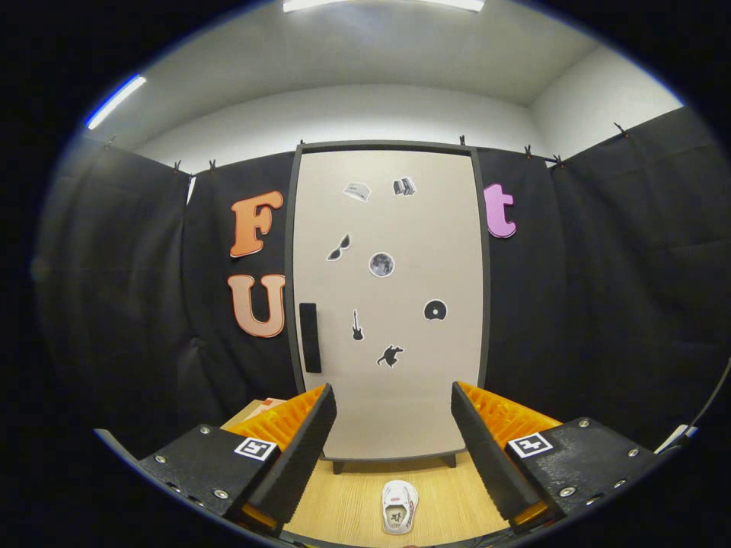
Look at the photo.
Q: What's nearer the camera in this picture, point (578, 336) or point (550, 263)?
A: point (578, 336)
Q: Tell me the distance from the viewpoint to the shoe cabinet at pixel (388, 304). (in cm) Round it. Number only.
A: 41
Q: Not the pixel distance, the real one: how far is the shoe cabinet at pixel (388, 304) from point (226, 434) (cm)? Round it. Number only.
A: 36
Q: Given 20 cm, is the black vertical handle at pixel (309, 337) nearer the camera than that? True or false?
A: false
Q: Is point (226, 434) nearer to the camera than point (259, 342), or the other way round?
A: point (226, 434)
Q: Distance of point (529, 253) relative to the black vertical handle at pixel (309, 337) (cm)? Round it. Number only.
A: 109
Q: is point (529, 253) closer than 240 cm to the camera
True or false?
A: true
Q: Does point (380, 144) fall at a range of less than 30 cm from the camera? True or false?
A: false
